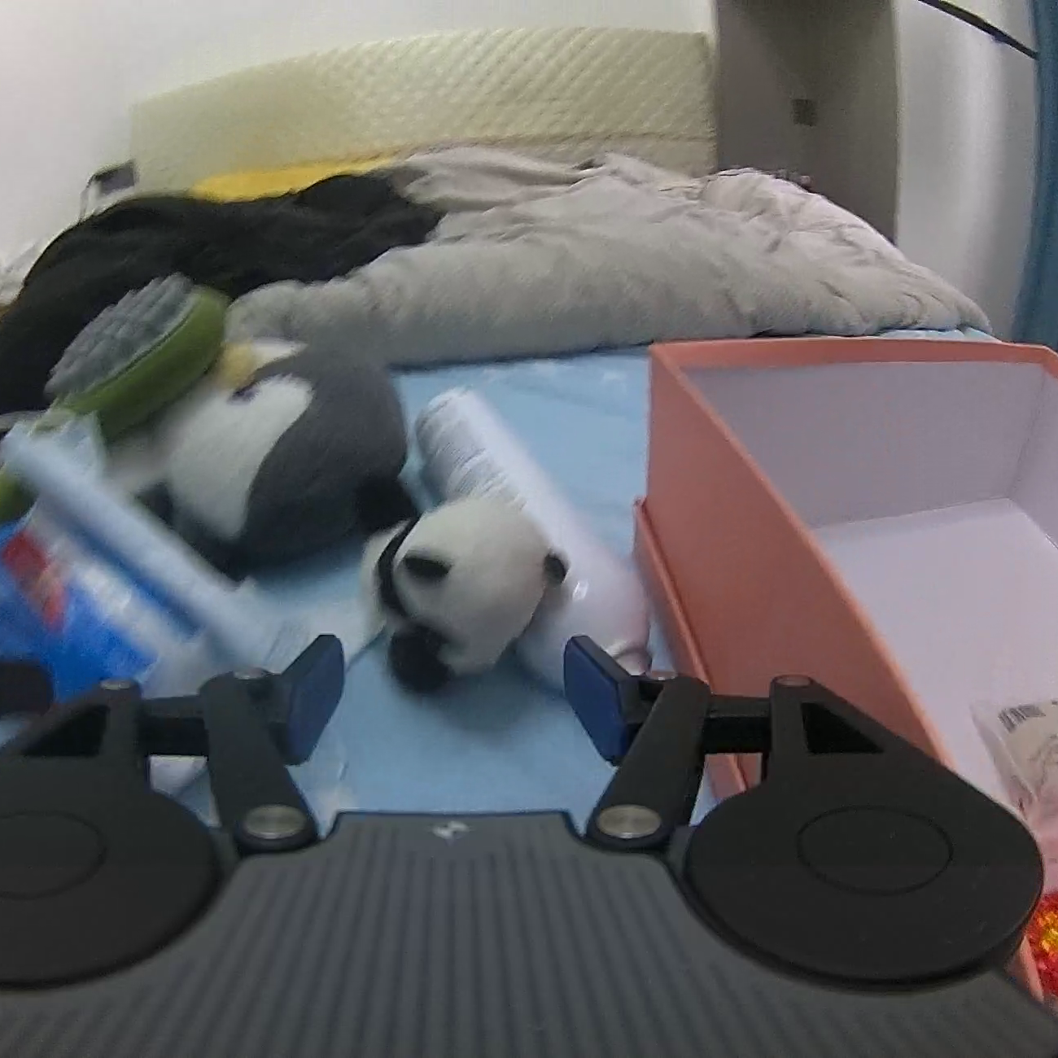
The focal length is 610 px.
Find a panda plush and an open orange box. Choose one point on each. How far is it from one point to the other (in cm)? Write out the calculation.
Panda plush: at (469, 579), depth ≈ 20.9 cm
Open orange box: at (752, 521), depth ≈ 17.0 cm
Difference in the image plane ≈ 8.9 cm
Depth difference = 20.9 − 17.0 = 3.9 cm
Distance = √(difference in the image plane² + depth difference²) = √(8.9² + 3.9²) = 9.7 cm
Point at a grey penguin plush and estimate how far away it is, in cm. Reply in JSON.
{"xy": [281, 456], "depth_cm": 30.2}
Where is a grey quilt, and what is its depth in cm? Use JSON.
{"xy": [605, 251], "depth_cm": 51.2}
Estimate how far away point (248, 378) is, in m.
0.324
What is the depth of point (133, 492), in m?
0.292
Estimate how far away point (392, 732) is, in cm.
24.7
